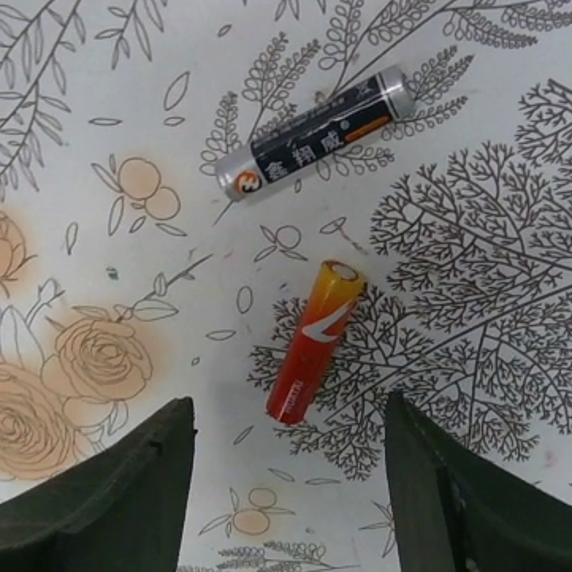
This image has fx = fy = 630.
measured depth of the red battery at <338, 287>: 13.8 centimeters
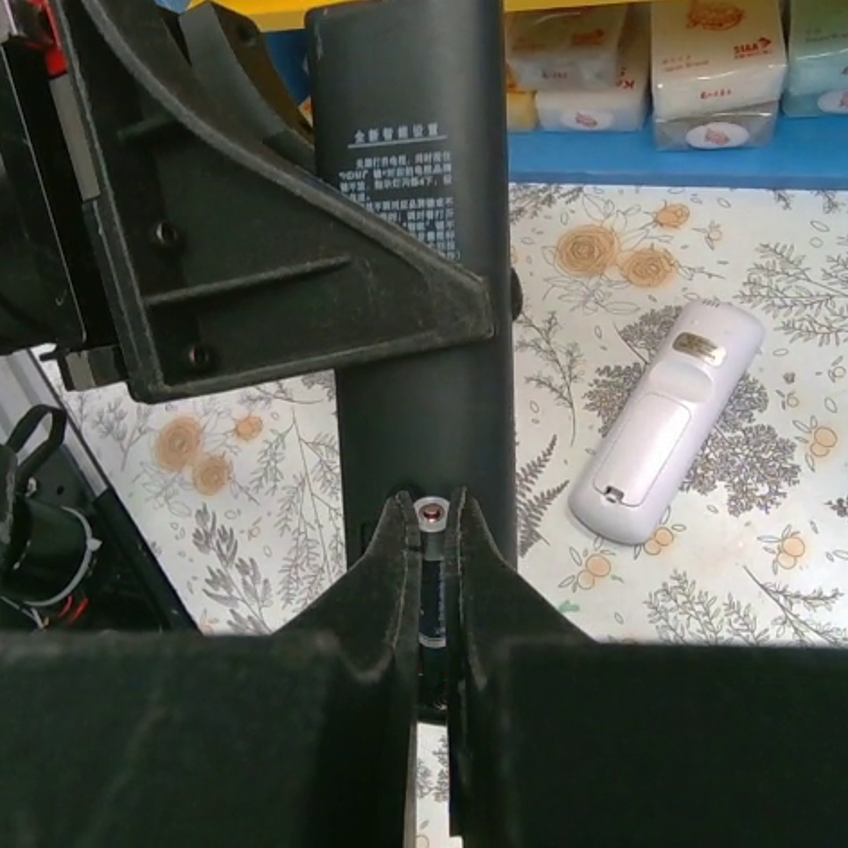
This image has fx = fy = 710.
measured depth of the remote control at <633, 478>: 35.5 centimeters
